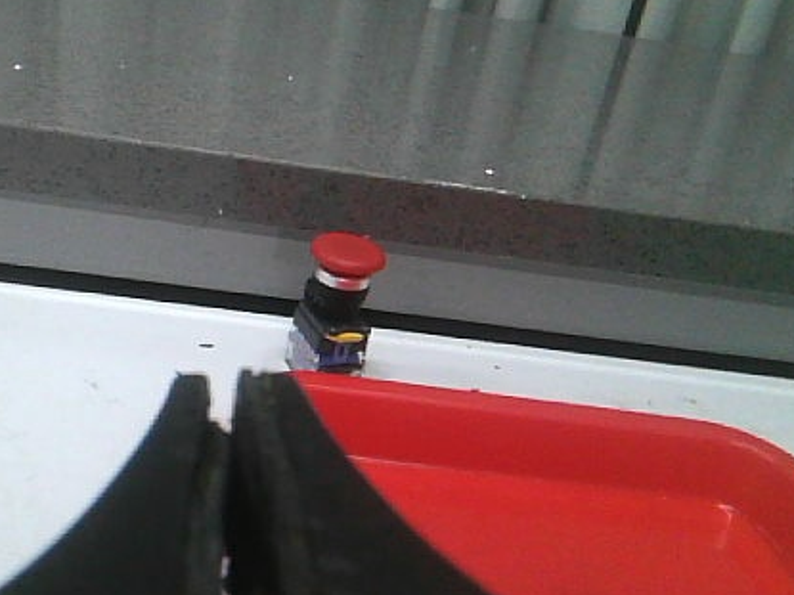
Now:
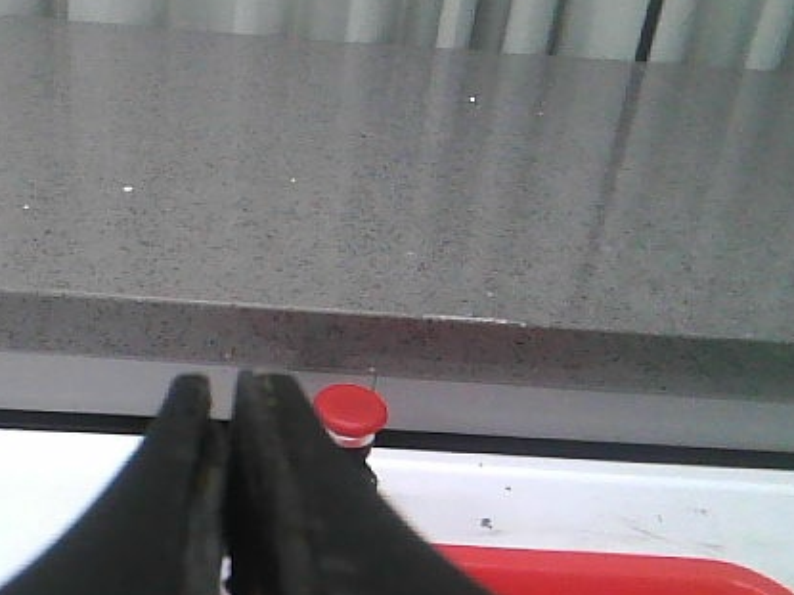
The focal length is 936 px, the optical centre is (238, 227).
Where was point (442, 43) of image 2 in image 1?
[436, 3]
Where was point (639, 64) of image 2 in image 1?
[628, 37]
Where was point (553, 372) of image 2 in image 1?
[551, 251]
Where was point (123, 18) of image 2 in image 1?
out of view
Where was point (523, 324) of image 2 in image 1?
[523, 196]
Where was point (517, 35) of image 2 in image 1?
[509, 3]
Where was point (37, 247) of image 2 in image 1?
[29, 96]
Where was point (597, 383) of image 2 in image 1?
[594, 267]
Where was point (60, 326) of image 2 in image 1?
[49, 166]
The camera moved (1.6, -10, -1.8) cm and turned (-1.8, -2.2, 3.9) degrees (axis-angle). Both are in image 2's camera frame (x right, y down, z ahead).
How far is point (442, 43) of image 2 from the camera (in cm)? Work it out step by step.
Same point in image 1: (436, 3)
Lens distortion: small
Without the rotation = (436, 3) rotated by (1.8, 2.2, -3.9) degrees = (459, -45)
Shift in y = -45 - 43 = -88 px
Pixels from centre = -45 - 227 = -272 px
Depth = (focal length * move down - pixels from centre * move ahead) / shift = (936 * (-10) - (-272) * (-1.8)) / (-88) = (-9360 - 489.6) / (-88) = -9849.6 / (-88) = 111.9 cm
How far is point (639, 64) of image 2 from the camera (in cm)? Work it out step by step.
Same point in image 1: (628, 37)
Lens distortion: small
Without the rotation = (628, 37) rotated by (1.8, 2.2, -3.9) degrees = (659, -25)
Shift in y = -25 - 64 = -89 px
Pixels from centre = -25 - 227 = -252 px
Depth = (focal length * move down - pixels from centre * move ahead) / shift = (936 * (-10) - (-252) * (-1.8)) / (-89) = (-9360 - 453.6) / (-89) = -9813.6 / (-89) = 110.3 cm
